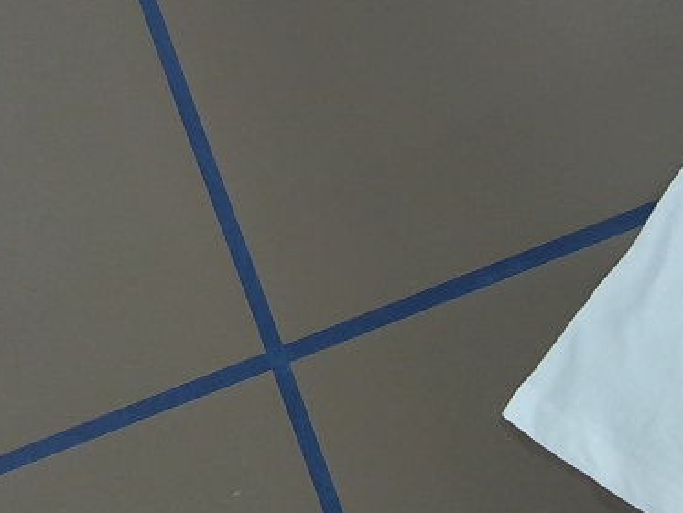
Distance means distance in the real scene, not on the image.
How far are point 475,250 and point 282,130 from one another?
0.413ft

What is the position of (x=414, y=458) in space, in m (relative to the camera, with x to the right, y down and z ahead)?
(0.038, 0.106, 0.446)

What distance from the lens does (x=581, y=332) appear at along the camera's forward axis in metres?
0.446

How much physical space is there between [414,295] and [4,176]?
0.247 metres

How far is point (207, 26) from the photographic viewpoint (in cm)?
49.2

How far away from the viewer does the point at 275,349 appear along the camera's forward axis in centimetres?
46.2

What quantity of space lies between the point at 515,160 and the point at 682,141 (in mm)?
87

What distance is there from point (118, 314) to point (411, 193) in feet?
0.577

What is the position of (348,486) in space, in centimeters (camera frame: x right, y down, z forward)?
(0.4, 12.1, 44.8)

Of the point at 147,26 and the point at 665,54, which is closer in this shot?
the point at 665,54

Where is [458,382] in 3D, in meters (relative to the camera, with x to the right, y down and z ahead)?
(0.062, 0.066, 0.449)

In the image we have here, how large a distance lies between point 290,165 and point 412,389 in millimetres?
140

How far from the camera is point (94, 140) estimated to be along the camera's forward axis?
49.0cm

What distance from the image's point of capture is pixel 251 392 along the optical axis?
0.460 meters

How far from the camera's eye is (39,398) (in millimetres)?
471

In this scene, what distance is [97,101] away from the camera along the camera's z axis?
19.40 inches

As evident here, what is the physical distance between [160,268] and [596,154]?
246mm

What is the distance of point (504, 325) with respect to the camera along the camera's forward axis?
451 millimetres

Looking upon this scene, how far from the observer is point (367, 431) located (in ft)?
1.478

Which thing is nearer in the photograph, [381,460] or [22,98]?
[381,460]
